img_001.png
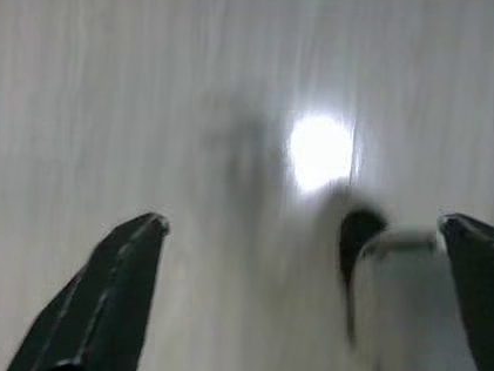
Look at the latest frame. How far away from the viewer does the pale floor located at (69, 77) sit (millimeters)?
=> 687 millimetres.
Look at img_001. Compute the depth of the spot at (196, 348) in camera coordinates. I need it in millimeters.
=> 679 millimetres.
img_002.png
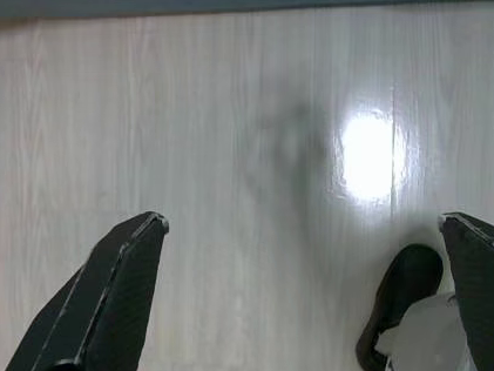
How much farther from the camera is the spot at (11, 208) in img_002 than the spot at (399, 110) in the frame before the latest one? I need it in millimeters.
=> 149 millimetres.
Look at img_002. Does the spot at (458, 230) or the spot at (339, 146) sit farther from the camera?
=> The spot at (339, 146).
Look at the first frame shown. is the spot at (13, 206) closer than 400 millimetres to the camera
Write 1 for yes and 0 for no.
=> 0
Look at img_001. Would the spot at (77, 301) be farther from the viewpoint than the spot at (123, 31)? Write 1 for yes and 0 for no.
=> 0
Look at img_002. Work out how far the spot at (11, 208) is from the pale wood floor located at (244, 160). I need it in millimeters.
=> 378 millimetres.
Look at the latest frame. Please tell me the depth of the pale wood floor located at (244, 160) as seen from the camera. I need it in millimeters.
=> 694 millimetres.
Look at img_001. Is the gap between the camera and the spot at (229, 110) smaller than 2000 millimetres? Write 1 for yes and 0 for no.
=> 1
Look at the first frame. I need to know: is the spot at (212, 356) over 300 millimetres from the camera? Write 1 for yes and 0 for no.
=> 1
